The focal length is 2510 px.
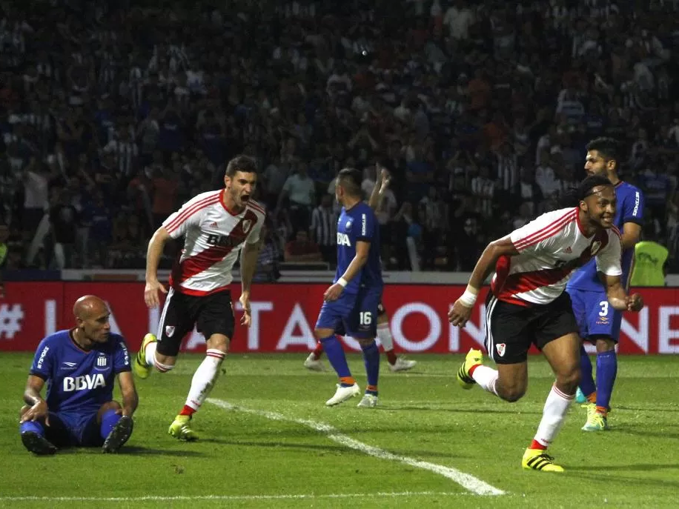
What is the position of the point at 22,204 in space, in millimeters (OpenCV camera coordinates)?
(-5481, -872, 43467)

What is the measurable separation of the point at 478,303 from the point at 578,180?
10.5 metres

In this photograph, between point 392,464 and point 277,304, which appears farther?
point 277,304

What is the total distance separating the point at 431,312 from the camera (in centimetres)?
3831

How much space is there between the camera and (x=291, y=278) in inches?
1673

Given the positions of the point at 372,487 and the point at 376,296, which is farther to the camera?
the point at 376,296

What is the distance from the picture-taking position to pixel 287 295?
125 ft

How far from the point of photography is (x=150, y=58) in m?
50.1

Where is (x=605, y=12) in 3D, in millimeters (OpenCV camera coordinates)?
(5891, -5357, 55720)

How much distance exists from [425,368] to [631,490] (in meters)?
18.7

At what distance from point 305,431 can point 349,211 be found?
14.5ft

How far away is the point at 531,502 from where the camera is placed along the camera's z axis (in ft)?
46.6

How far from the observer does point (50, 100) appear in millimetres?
47186

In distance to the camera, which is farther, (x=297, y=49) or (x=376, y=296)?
(x=297, y=49)

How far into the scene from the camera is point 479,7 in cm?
5494

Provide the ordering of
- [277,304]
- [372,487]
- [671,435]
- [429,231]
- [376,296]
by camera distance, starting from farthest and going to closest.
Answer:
[429,231]
[277,304]
[376,296]
[671,435]
[372,487]

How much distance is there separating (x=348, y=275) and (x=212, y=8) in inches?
1186

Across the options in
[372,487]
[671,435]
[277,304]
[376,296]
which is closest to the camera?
[372,487]

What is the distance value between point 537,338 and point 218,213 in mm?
3773

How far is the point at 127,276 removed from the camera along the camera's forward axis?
137 ft

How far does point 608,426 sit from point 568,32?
112 ft

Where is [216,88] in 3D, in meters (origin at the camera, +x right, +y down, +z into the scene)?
(-2.41, -3.26, 49.28)

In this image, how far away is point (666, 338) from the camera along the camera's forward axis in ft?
126
